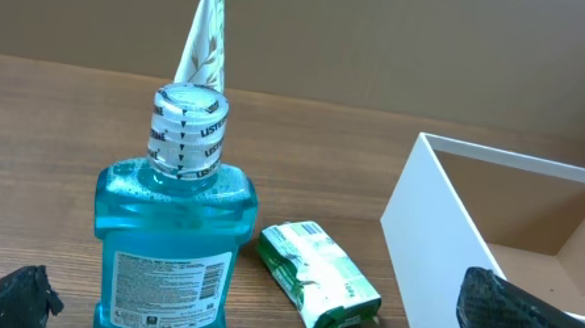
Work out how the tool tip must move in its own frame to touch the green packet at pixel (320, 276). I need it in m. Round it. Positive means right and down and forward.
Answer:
(0.05, 0.15, 0.15)
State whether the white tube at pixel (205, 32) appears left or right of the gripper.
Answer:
left
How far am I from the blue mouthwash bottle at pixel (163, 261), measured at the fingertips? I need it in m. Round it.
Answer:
0.11
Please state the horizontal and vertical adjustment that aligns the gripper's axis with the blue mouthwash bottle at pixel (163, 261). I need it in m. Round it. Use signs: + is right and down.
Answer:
(-0.04, 0.07)
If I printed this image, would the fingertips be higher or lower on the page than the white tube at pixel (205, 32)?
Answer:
Lower.
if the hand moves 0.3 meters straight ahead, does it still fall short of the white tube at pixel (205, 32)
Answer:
No.
